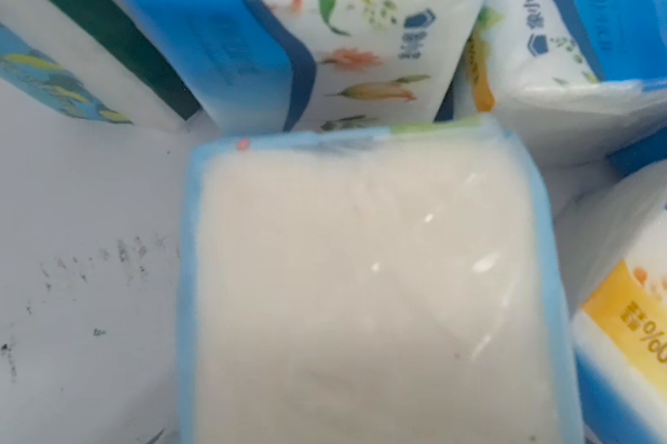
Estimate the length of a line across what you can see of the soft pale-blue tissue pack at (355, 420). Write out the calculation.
Physical size ≈ 5.2 cm
Edge pixels: (181, 425), (579, 414)
Size in the image = √((579 − 181)² + (425 − 414)²) = 398 px
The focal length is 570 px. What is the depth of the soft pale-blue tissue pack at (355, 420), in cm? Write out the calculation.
Depth = focal length × physical size ÷ size in the image = 570 × 5.2 ÷ 398 = 7.4 cm
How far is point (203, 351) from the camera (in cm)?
7.4
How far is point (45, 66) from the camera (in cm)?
15.8
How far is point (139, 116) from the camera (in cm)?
20.2
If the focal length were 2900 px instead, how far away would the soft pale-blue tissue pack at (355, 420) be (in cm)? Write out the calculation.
Depth = focal length × physical size ÷ size in the image = 2900 × 5.2 ÷ 398 = 37.9 cm
